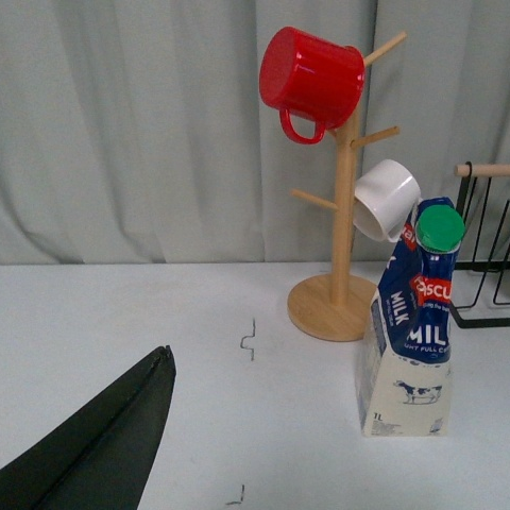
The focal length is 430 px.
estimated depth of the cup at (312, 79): 33.6 cm.
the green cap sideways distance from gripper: Right 8.1 cm.
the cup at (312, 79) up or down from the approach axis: Up.
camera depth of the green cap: 27.4 cm.
